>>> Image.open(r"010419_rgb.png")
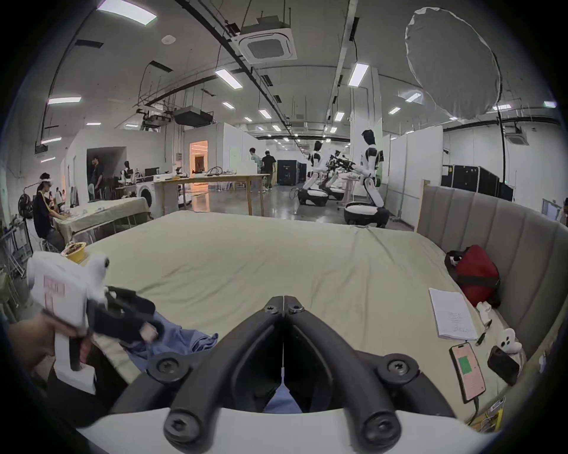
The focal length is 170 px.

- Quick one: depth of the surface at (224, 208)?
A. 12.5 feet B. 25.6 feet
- A. 12.5 feet
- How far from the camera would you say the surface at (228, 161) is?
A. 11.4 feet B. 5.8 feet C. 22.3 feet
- C. 22.3 feet
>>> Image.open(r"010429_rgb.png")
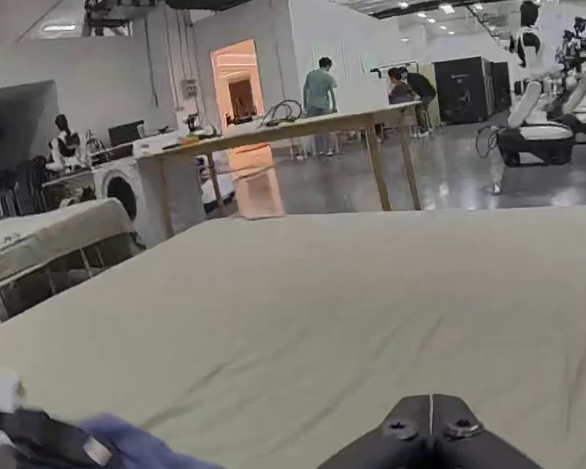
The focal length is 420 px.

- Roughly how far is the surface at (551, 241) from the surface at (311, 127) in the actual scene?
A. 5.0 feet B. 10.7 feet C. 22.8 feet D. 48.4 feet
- A. 5.0 feet
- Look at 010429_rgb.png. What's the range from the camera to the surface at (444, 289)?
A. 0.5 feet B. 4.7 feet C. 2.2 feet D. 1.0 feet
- C. 2.2 feet
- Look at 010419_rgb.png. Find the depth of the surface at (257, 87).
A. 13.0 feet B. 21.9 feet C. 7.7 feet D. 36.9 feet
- A. 13.0 feet
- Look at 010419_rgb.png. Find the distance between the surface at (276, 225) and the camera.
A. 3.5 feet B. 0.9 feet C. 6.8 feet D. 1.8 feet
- A. 3.5 feet
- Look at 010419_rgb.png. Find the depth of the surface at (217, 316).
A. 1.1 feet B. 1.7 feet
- A. 1.1 feet
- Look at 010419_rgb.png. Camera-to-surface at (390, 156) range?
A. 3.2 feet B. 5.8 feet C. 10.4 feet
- C. 10.4 feet
